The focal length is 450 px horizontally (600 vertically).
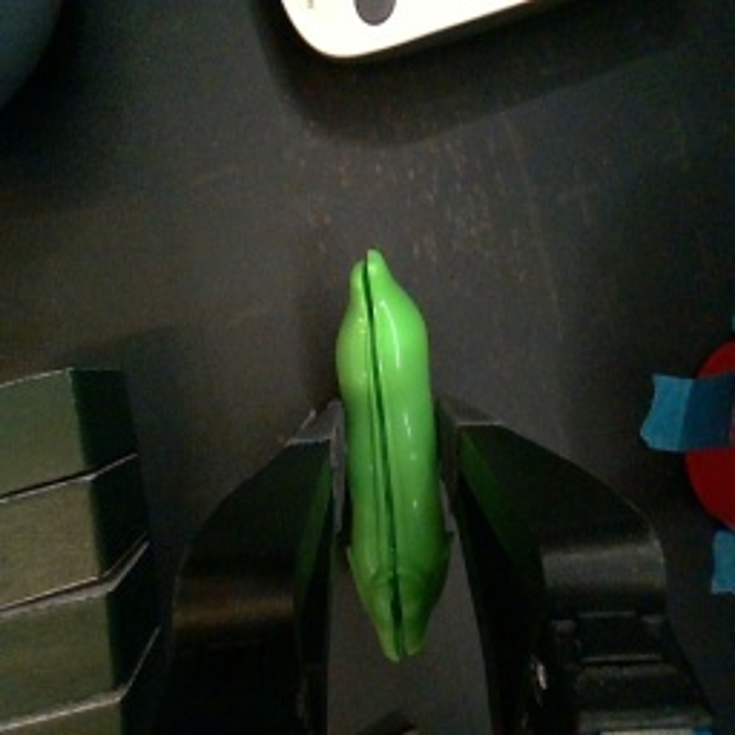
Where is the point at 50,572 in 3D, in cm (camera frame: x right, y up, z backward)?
(-8.4, -4.1, -11.7)

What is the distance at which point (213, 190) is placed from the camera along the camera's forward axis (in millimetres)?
158

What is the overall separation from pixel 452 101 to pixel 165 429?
5.45 inches

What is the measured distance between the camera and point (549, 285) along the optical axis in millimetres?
177

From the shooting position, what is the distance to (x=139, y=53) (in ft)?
0.51

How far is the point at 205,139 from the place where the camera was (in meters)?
0.16

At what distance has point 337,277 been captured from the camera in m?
0.17

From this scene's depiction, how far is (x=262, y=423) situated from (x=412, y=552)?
7.0 cm

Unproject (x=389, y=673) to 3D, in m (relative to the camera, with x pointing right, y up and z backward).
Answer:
(0.007, -0.087, -0.170)

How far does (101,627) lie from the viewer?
120 mm

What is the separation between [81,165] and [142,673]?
0.13 metres

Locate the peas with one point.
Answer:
[389,483]

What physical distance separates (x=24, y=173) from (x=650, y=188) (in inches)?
9.19

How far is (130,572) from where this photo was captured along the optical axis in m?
0.14

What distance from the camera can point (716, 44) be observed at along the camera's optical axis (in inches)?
7.43
